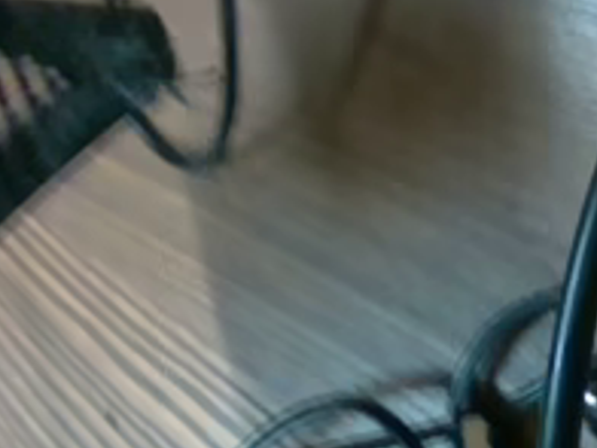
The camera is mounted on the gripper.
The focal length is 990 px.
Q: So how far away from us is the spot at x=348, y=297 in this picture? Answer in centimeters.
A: Around 21.7 centimeters.
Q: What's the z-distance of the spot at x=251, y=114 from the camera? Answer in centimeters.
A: Roughly 24.1 centimeters.
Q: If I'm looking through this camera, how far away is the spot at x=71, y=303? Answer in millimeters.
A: It's 304 millimeters away.
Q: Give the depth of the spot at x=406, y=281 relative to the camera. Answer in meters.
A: Approximately 0.204 meters.
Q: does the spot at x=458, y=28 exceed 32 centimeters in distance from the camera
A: nope
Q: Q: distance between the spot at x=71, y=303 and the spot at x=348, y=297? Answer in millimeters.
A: roughly 114 millimeters
